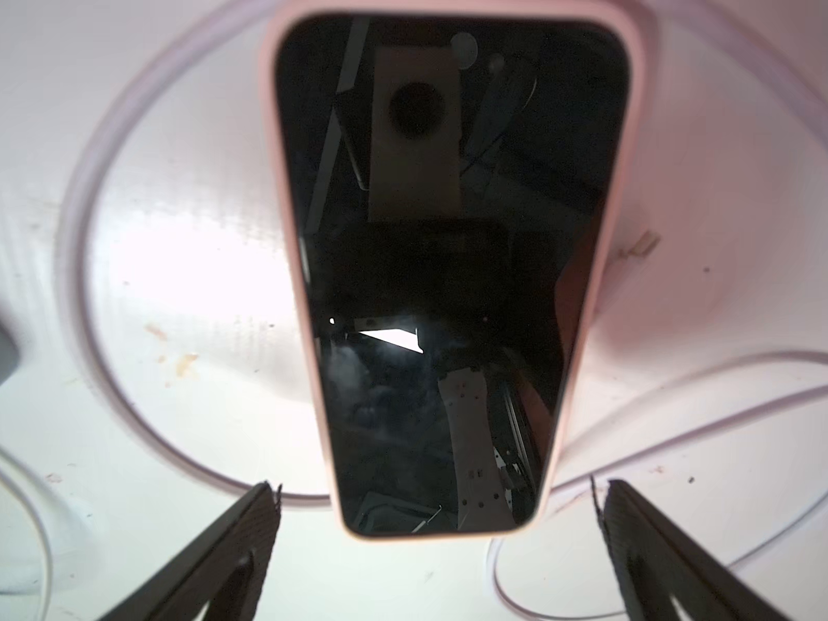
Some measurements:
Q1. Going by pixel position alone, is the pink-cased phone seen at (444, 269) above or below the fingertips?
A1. above

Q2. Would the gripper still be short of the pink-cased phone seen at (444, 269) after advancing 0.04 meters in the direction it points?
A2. nope

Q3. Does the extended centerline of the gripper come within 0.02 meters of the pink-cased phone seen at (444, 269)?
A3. nope

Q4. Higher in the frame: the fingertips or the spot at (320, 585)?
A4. the fingertips

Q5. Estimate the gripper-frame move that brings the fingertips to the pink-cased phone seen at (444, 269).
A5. right: 0.002 meters, then up: 0.056 meters, then forward: 0.019 meters

